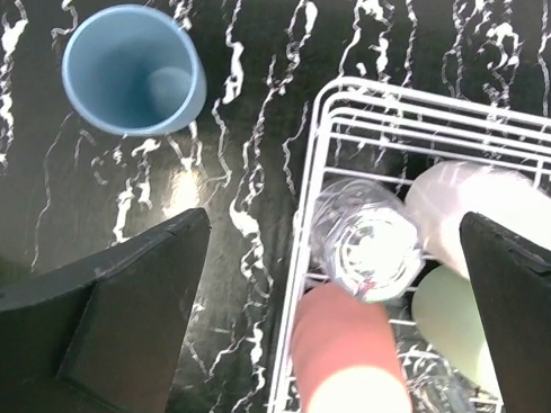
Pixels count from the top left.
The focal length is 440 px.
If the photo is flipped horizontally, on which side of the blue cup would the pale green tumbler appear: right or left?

left

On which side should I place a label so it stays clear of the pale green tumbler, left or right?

left

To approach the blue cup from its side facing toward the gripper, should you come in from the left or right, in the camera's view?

right

